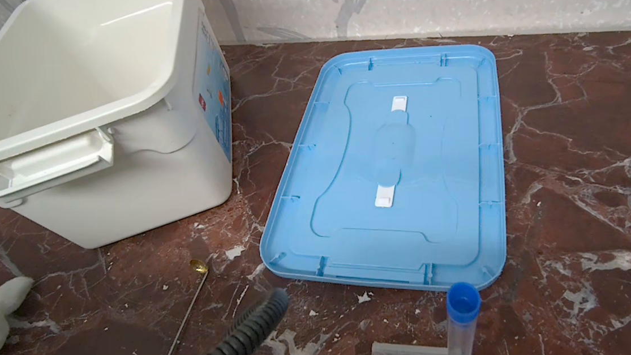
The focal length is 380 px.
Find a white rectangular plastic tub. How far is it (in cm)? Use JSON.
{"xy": [83, 129], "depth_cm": 31.7}
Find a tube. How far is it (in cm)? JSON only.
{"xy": [464, 299], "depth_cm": 18.2}
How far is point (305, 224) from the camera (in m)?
0.418
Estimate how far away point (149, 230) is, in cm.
46.1
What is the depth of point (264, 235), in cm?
40.5
